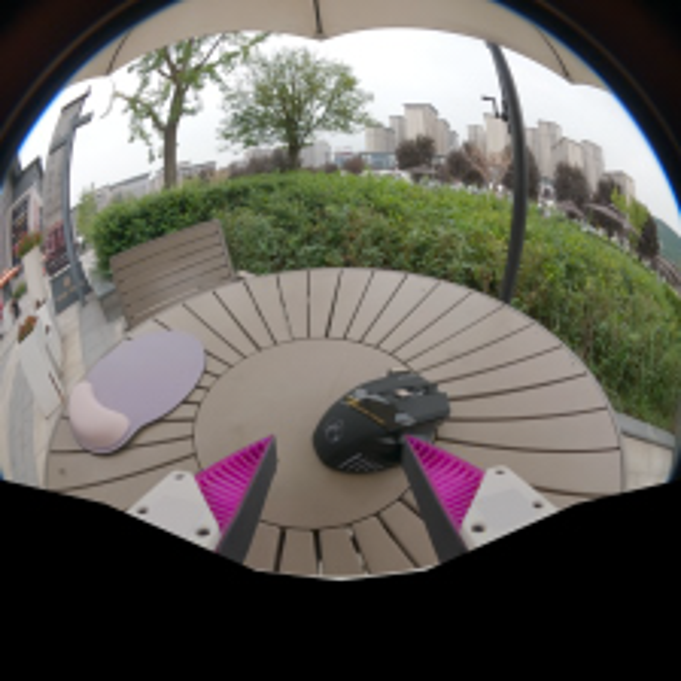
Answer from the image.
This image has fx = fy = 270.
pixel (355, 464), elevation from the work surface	0.015 m
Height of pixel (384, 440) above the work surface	0.034 m
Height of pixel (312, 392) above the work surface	0.000 m
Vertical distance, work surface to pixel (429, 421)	0.026 m
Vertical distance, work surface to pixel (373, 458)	0.020 m
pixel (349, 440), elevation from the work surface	0.032 m
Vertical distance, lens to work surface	0.204 m
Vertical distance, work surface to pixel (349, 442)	0.030 m
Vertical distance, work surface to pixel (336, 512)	0.000 m
